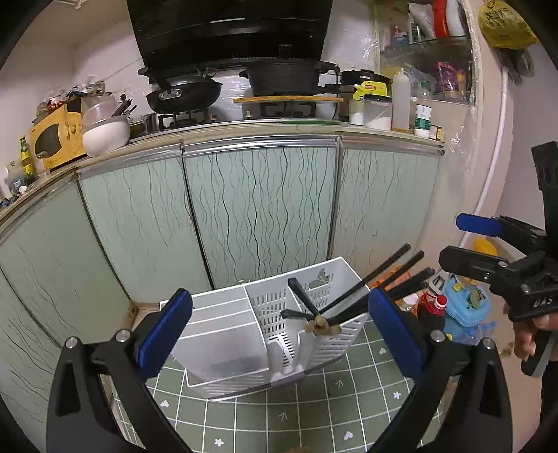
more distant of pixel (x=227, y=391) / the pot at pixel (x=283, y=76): The pot at pixel (x=283, y=76)
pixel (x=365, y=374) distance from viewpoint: 287mm
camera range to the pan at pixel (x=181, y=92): 565mm
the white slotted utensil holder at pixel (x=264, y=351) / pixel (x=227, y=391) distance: 120mm
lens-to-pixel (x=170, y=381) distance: 267mm
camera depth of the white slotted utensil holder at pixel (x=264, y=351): 193mm
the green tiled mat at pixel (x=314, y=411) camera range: 239mm
